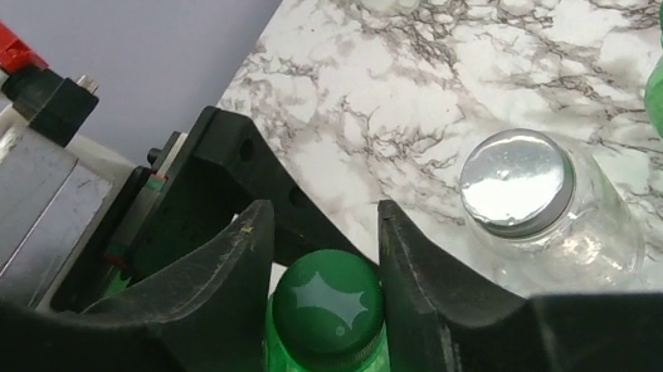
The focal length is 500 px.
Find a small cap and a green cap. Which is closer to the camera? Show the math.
Small cap: pixel (515, 182), depth ~ 23.2 cm
Green cap: pixel (328, 299), depth ~ 12.3 cm
Compare the depths: 12.3 < 23.2
Answer: green cap
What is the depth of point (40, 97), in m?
0.109
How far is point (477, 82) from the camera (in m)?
0.436
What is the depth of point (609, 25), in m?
0.376
